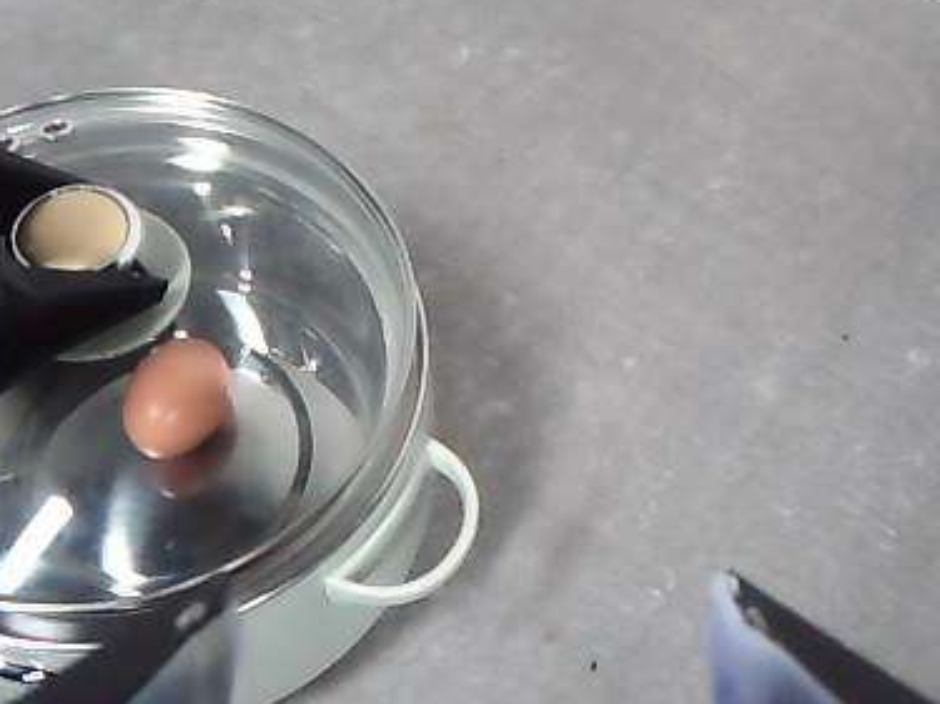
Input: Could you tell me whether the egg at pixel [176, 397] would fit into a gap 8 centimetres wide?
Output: Yes
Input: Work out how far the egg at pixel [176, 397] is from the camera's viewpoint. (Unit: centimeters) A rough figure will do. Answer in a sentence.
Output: The camera is 48 centimetres from the egg at pixel [176, 397].
